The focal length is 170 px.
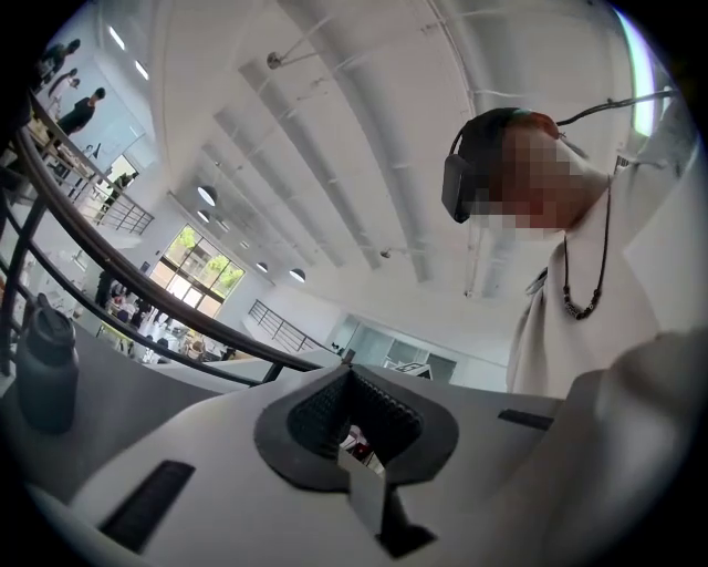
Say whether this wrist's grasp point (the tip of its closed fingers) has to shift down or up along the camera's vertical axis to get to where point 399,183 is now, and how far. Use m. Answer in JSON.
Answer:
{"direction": "up", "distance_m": 1.598}

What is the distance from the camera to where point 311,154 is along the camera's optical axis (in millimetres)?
2574

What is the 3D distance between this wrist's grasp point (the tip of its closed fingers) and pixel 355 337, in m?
5.726

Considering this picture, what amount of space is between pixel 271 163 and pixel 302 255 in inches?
123.93

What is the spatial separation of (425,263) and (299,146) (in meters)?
3.384

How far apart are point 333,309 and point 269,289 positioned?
3.577 m

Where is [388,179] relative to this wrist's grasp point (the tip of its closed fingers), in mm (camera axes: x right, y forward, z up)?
(546, 2075, 1576)

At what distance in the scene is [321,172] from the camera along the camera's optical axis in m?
2.821

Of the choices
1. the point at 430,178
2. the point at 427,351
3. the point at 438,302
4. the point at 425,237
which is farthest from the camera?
the point at 427,351

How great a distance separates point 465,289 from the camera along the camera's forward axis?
3060mm

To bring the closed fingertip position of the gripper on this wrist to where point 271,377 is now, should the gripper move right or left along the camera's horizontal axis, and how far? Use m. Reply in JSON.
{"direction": "left", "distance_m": 0.457}

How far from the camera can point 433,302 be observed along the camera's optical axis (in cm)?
378.7

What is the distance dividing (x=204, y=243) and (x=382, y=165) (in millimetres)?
6650

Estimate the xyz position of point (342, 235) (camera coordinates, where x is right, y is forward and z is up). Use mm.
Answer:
(-219, 4201, 1256)

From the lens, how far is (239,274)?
623.0cm

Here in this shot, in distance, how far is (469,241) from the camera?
2.158 m

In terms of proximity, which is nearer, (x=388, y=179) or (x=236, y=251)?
(x=388, y=179)

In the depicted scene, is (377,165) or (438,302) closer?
(377,165)

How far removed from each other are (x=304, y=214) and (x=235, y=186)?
2.150 metres

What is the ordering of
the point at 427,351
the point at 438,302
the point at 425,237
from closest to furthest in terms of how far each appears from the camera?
1. the point at 425,237
2. the point at 438,302
3. the point at 427,351

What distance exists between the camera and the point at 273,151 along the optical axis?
270.7 centimetres

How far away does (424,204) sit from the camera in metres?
2.356

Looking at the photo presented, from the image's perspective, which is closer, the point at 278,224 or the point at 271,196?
the point at 271,196

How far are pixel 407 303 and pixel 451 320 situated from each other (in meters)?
1.144

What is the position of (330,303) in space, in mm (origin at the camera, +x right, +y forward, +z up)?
(-669, 5351, -644)

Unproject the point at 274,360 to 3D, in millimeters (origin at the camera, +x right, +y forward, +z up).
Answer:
(-420, 834, -423)

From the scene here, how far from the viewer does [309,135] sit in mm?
2264
